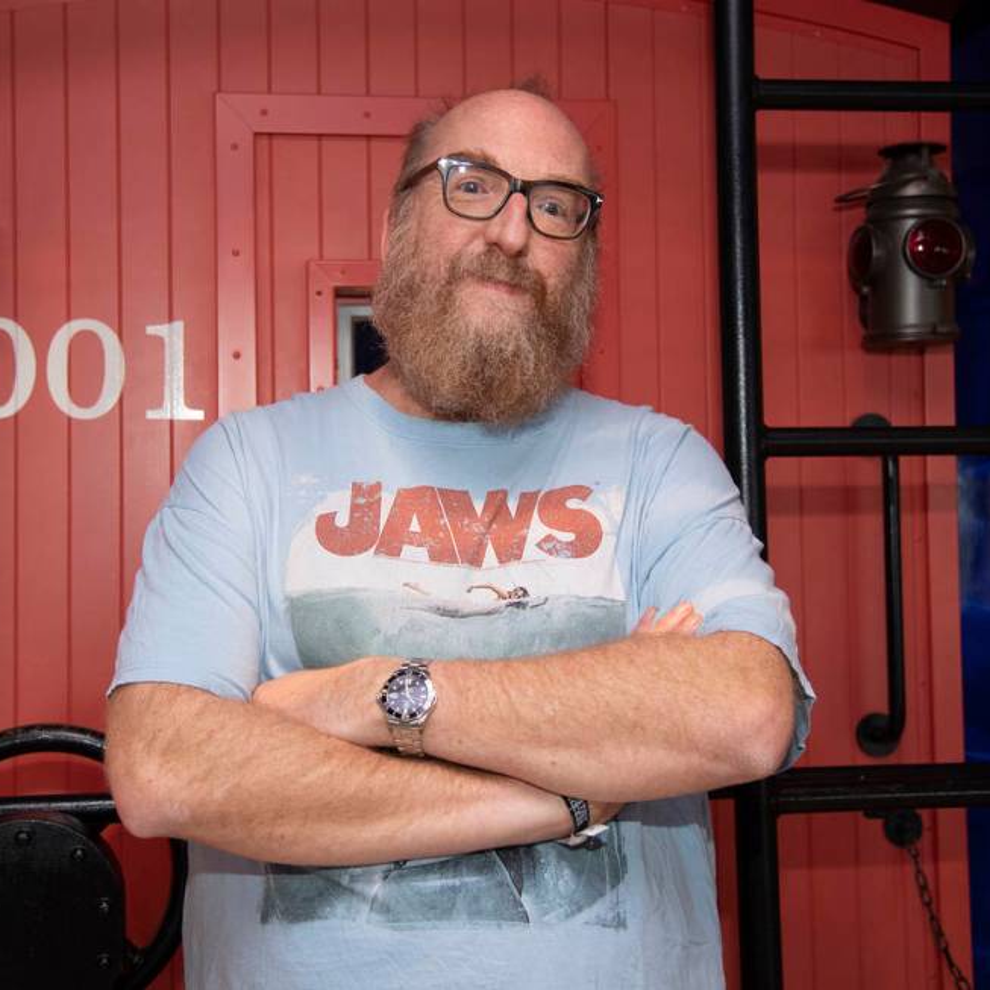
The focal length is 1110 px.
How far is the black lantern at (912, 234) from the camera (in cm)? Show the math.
Opposite edges: (890, 144), (928, 347)
Actual span: about 39.3 cm
Span in the image = sqrt((928 - 890)^2 + (347 - 144)^2) = 207 px
Depth = focal length * actual span / span in the image = 1110 * 39.3 / 207 = 210.7 cm
